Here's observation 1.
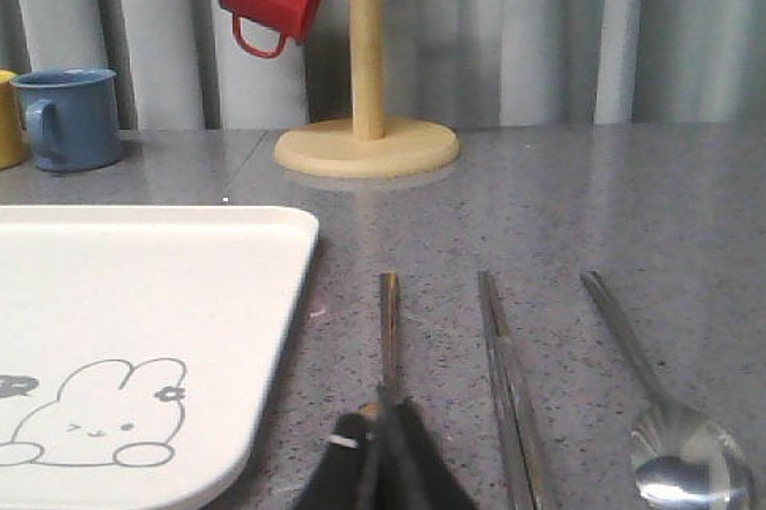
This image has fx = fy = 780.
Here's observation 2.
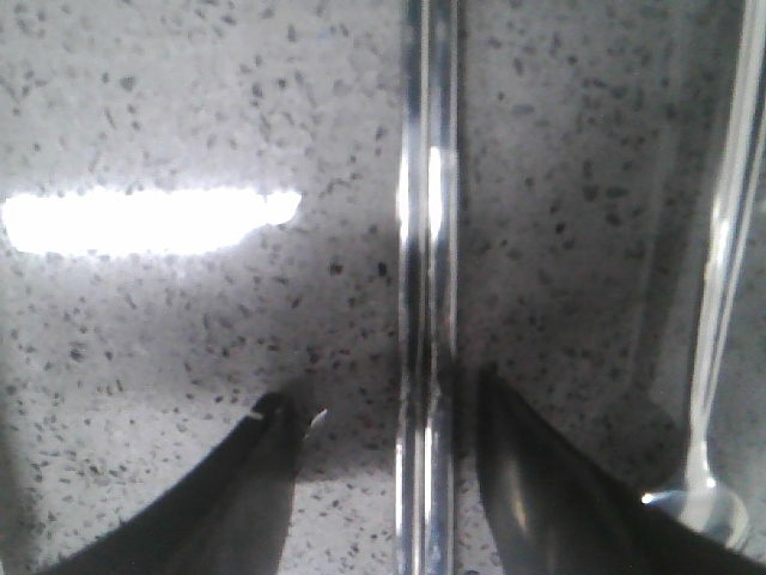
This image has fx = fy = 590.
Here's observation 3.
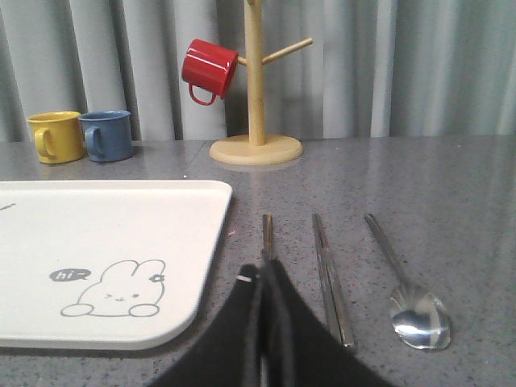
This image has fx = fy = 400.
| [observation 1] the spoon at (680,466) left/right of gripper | right |
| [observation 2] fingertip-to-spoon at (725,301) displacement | right: 6.7 cm; up: 2.3 cm; forward: 1.3 cm |
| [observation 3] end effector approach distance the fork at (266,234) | 23.3 cm |
